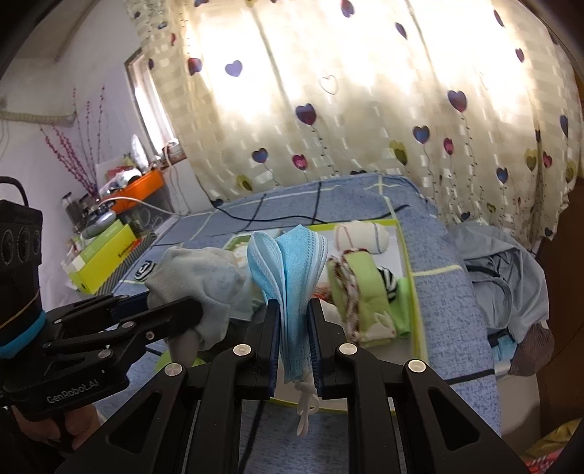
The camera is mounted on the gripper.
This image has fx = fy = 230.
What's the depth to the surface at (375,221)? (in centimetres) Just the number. 34.5
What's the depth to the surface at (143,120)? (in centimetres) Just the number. 64.4
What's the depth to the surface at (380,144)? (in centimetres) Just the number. 52.7
